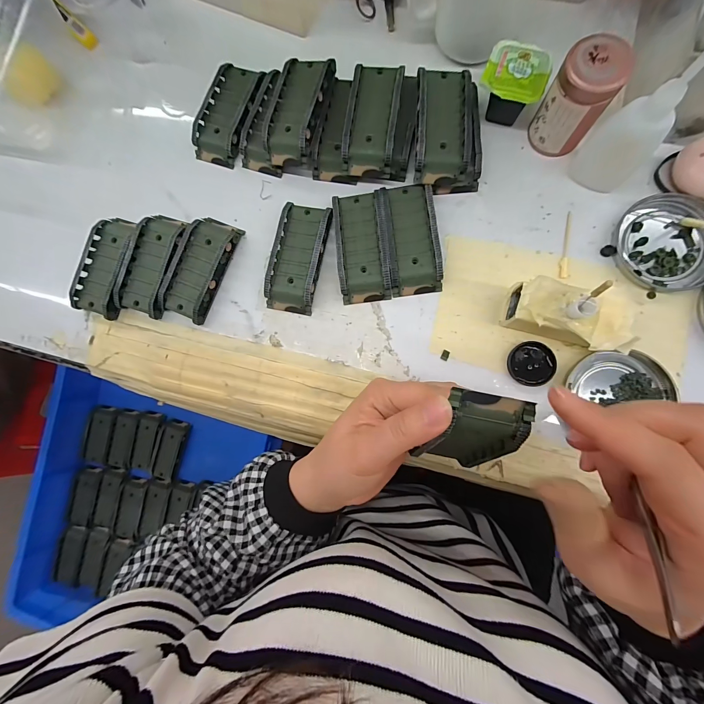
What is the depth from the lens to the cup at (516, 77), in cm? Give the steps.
Opposite edges: (510, 40), (510, 126)
Actual size parallel to the image plane ≈ 7.3 cm
Apparent size = 126 − 40 = 86 px
Focal length ≈ 320 px
Depth = focal length × actual size / apparent size = 320 × 7.3 / 86 = 27.2 cm
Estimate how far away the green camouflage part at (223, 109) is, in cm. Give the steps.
Opposite edges: (239, 67), (207, 162)
Actual size parallel to the image plane ≈ 9.8 cm
Apparent size = √((239 − 207)² + (162 − 67)²) = 100 px
Depth = focal length × actual size / apparent size = 320 × 9.8 / 100 = 31.4 cm
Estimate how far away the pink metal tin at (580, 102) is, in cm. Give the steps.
Opposite edges: (615, 35), (550, 157)
Actual size parallel to the image plane ≈ 10.9 cm
Apparent size = √((615 − 550)² + (157 − 35)²) = 138 px
Depth = focal length × actual size / apparent size = 320 × 10.9 / 138 = 25.3 cm
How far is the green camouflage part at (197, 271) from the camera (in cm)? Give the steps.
Opposite edges: (218, 221), (178, 313)
Actual size parallel to the image plane ≈ 9.4 cm
Apparent size = √((218 − 178)² + (313 − 221)²) = 100 px
Depth = focal length × actual size / apparent size = 320 × 9.4 / 100 = 30.1 cm
